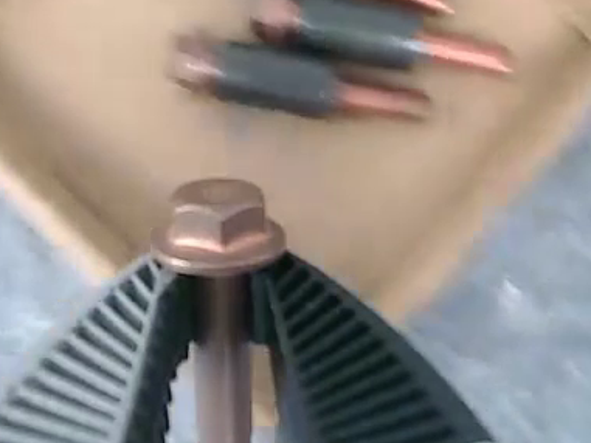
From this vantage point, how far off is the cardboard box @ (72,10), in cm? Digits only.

20

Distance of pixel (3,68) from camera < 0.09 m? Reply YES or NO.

NO

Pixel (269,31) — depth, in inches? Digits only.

7

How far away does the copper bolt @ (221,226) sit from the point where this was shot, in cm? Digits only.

11

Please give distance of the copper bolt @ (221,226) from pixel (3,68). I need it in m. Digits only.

0.12

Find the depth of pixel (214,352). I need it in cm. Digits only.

12

